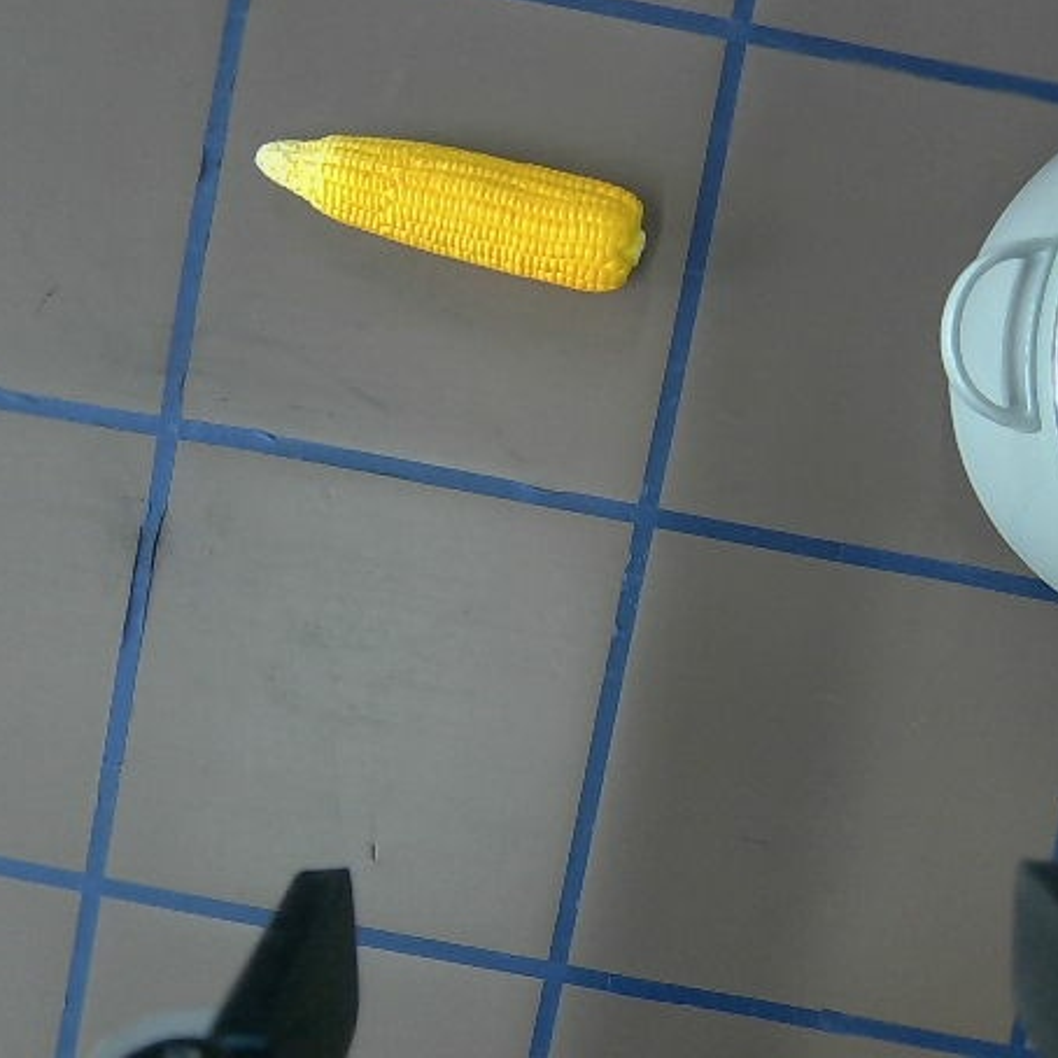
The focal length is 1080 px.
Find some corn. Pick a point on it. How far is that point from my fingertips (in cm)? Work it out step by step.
Where the fingertips would meet: at (674, 889), depth ~ 16.0 cm
Corn: at (530, 220), depth ~ 48.1 cm
Forward = object depth - fingertip depth = 48.1 - 16.0 = 32.1 cm
Right of the fingertips ~ -4.1 cm
Down from the fingertips ~ -18.2 cm
Straight-line distance = sqrt(forward**2 + right**2 + down**2) = sqrt(32.1**2 + (-4.1)**2 + (-18.2)**2) = 37.1 cm
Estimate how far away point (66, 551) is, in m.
0.54
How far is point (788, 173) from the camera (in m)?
0.52
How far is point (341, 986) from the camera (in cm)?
13.9
